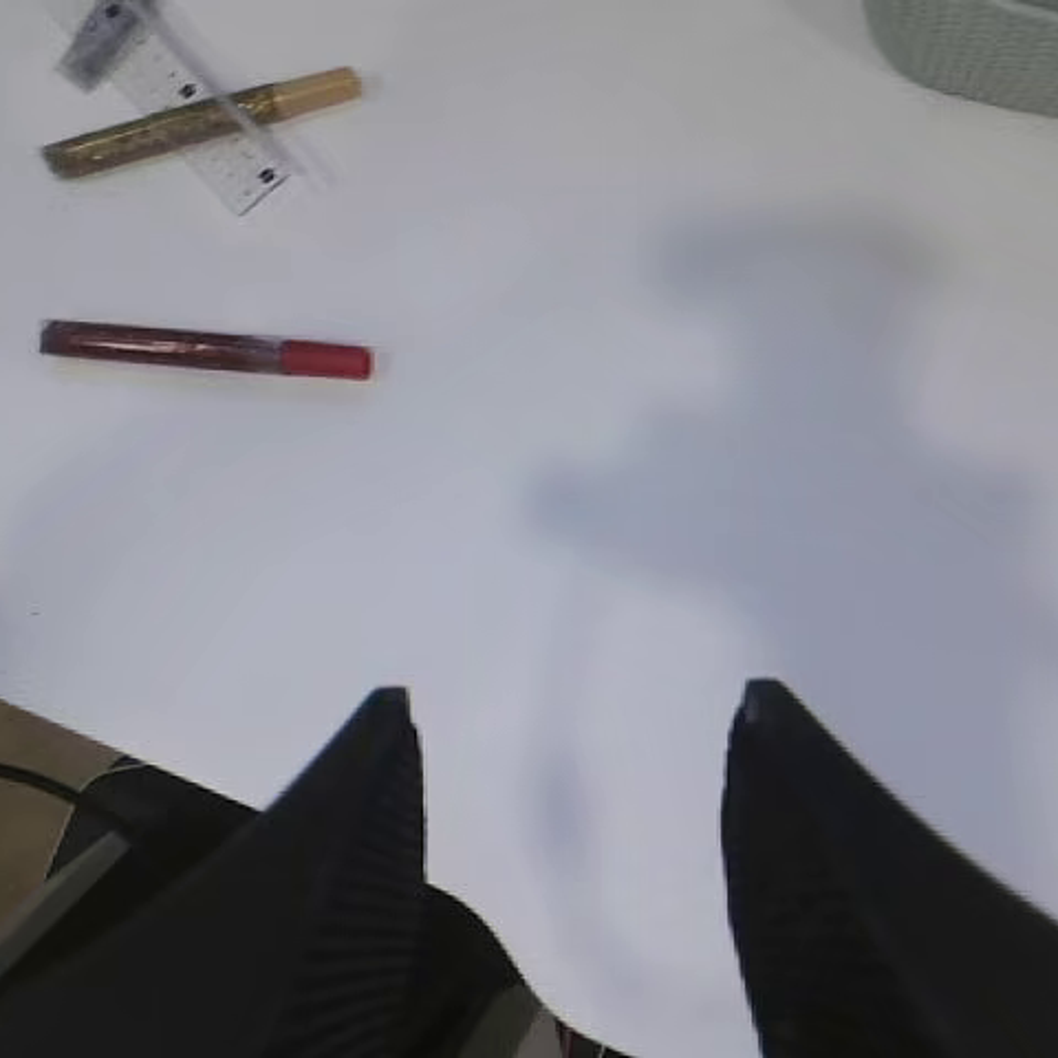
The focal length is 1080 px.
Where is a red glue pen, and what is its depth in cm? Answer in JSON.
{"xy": [203, 351], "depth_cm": 41.5}
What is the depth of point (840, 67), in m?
0.426
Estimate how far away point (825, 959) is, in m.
0.083
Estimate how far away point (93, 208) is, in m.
0.445
